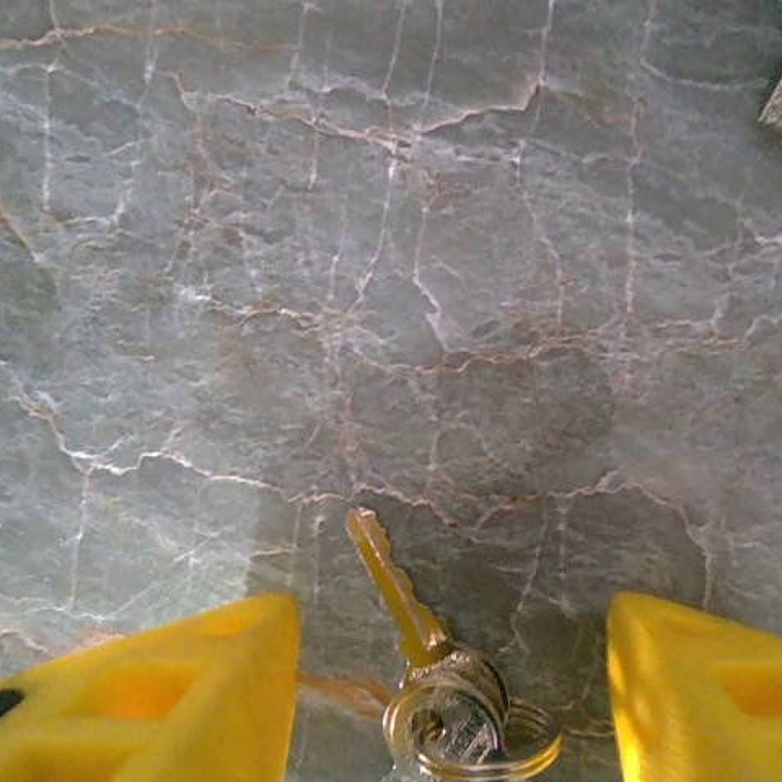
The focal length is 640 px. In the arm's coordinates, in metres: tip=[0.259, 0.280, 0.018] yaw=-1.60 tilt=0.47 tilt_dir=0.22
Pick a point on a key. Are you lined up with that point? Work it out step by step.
Key: at (396, 590)
Spot straight below the gripper: (456, 618)
Error right in the image: about -0.009 m
Error up in the image: about 0.004 m
Image right, in the arm's axes = (cos(yaw), sin(yaw)) = (cos(-1.60), sin(-1.60)) = (-0.029, -1.000)
Image up, in the arm's axes = (-sin(yaw), cos(yaw)) = (1.000, -0.029)
Move = error right * image right + error up * image up = -0.009 * (-0.029, -1.000) + 0.004 * (1.000, -0.029) = (0.004, 0.009) m
New position = tip + move = (0.259, 0.280) + (0.004, 0.009) = (0.263, 0.289) m
Length of the move = sqrt(0.004^2 + 0.009^2) = 0.010 m
Lined up (within 0.02 m)? 0.010 < 0.02, so yes
